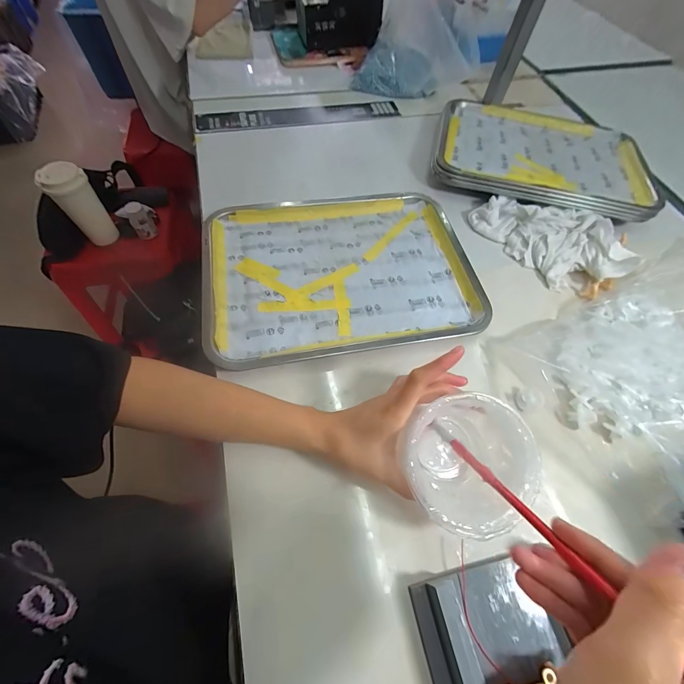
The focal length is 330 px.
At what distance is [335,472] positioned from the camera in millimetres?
326

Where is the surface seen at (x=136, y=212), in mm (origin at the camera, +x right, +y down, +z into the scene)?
(-506, -318, 800)

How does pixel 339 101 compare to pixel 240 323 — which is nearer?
pixel 240 323

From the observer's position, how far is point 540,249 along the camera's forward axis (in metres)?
0.468

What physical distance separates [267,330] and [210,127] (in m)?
0.460

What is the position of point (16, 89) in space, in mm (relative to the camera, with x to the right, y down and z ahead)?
(-1673, -1298, 1672)

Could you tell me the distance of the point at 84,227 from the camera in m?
0.776

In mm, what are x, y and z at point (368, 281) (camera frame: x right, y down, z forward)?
(36, -82, 442)

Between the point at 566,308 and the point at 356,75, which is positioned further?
the point at 356,75

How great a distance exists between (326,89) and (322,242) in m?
0.449

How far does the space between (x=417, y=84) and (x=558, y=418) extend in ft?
2.236

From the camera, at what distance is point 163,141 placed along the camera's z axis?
101.6 centimetres

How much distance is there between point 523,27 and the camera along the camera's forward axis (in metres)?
0.574

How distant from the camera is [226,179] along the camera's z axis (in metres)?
0.706

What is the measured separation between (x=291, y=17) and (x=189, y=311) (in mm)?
874

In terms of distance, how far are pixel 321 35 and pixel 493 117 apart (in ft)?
1.513

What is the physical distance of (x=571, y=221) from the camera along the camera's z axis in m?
0.482

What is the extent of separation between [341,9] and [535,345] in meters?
0.843

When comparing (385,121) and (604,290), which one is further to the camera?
(385,121)

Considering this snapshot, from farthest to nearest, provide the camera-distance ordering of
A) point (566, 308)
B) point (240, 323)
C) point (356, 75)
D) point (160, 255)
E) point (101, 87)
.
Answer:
point (101, 87)
point (160, 255)
point (356, 75)
point (566, 308)
point (240, 323)

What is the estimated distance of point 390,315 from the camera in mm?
421

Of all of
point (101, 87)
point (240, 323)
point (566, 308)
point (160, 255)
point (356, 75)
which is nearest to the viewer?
point (240, 323)

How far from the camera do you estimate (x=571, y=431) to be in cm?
37.2
